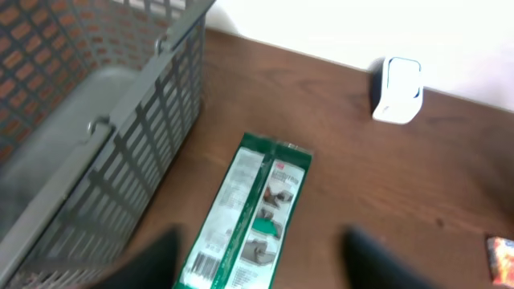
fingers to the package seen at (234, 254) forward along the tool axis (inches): 8.6
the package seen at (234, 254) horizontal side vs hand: left
